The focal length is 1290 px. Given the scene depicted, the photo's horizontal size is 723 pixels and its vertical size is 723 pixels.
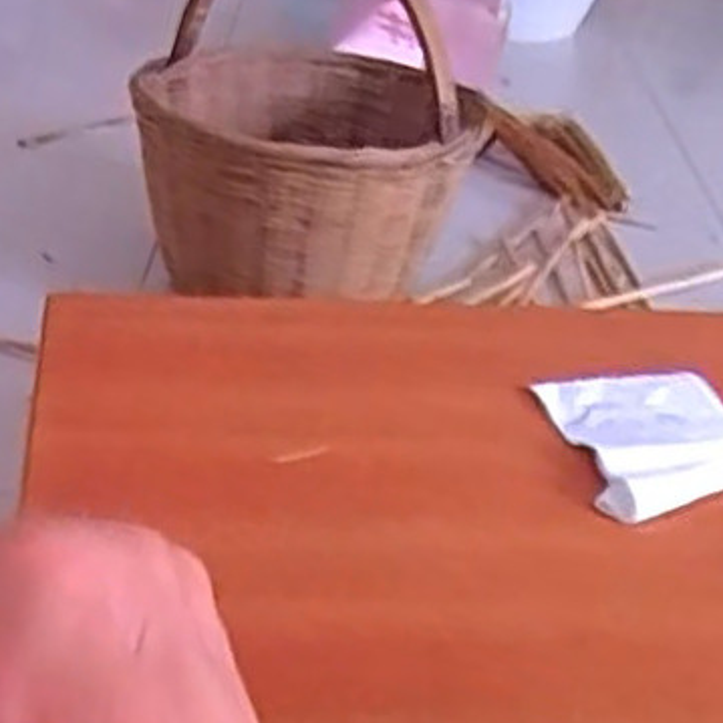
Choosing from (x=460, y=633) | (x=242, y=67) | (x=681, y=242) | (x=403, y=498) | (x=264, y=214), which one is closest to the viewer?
(x=460, y=633)

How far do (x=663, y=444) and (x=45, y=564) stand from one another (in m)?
0.83

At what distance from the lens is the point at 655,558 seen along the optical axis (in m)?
0.88

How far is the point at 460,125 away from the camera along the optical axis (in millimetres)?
1546

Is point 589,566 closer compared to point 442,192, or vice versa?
point 589,566

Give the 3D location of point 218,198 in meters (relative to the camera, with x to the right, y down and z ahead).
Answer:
(-0.167, -0.191, 1.494)

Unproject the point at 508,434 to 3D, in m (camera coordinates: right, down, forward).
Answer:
(0.110, 0.054, 0.996)

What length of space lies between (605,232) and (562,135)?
0.868 ft

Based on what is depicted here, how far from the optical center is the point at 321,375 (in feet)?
3.47

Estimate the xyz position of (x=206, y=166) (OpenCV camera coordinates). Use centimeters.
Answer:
(-17.8, -22.5, 146.4)

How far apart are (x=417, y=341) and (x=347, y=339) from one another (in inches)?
2.34

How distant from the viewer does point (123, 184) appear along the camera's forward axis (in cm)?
228.1

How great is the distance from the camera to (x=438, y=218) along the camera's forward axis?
64.39 inches

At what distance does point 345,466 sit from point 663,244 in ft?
4.52

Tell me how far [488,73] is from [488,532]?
5.893ft

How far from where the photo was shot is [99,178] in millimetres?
2289

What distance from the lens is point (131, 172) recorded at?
226.9 cm

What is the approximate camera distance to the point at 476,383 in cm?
104.4

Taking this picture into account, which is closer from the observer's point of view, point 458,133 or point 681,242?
point 458,133

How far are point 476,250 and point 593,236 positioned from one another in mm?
183

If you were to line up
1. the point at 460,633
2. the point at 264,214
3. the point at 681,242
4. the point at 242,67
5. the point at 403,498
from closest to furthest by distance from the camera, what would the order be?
the point at 460,633
the point at 403,498
the point at 264,214
the point at 242,67
the point at 681,242

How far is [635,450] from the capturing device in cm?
96.2
